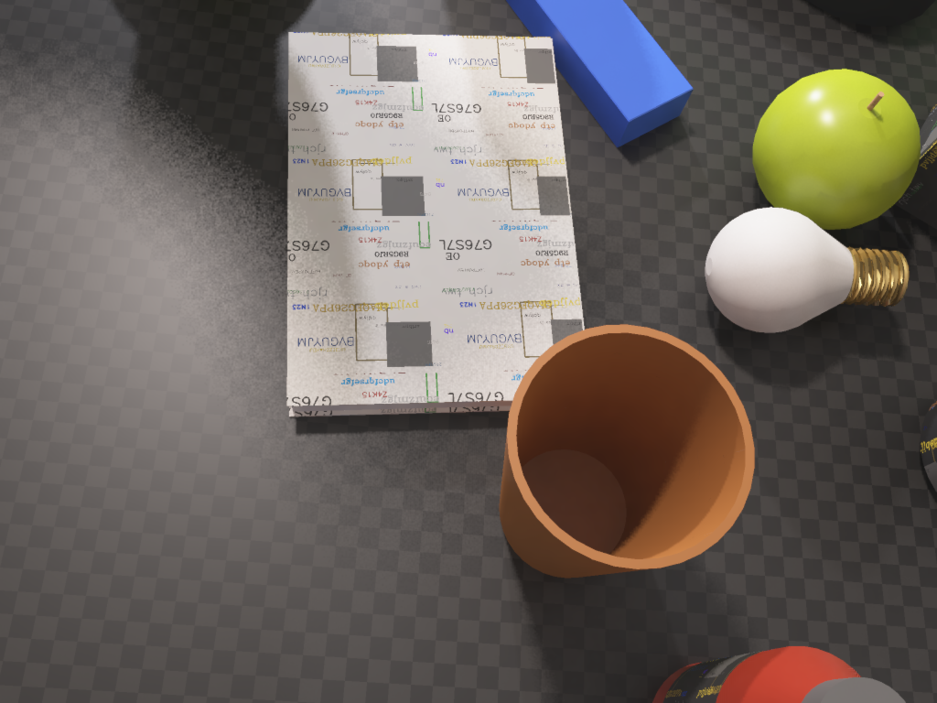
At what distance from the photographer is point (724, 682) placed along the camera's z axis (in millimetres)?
321

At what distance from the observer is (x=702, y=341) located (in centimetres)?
44.9

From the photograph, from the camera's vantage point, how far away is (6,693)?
0.366m

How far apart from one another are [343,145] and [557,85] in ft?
0.387

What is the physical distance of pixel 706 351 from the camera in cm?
44.7

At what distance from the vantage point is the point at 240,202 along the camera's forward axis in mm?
449

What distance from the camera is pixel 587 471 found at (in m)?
0.416

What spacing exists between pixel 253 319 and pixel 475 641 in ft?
0.549

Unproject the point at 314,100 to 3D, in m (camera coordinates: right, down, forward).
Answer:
(-0.072, -0.118, 0.455)

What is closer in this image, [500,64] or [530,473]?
[530,473]

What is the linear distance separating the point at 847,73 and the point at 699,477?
0.210 metres

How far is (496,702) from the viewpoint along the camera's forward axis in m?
0.383

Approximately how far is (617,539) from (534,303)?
0.108 metres

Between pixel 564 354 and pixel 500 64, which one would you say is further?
pixel 500 64

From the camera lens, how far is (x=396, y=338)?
0.417 m

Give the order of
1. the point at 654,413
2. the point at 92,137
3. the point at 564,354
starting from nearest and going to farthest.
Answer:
the point at 564,354
the point at 654,413
the point at 92,137

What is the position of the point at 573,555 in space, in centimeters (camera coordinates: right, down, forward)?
(3.3, 6.5, 31.0)
